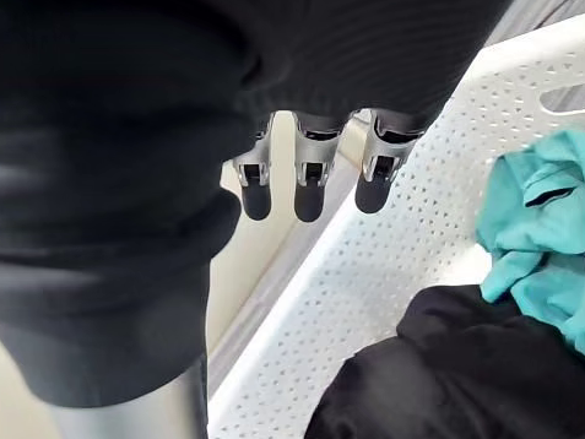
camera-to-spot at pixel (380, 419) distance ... 21.3 centimetres
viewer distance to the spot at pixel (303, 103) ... 7.6 centimetres
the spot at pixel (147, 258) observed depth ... 5.4 centimetres
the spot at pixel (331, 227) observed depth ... 25.7 centimetres
